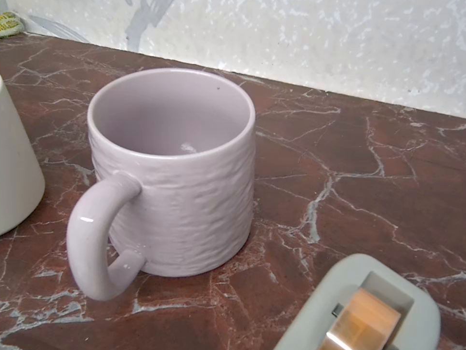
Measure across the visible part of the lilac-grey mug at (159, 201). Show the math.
Real size ≈ 12.3 cm
Edge pixels: (157, 275), (165, 68)
Size in the image = √((165 - 157)² + (275 - 68)²) = 207 px
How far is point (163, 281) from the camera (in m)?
0.21
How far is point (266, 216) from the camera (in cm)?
25.1
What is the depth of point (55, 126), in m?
0.31
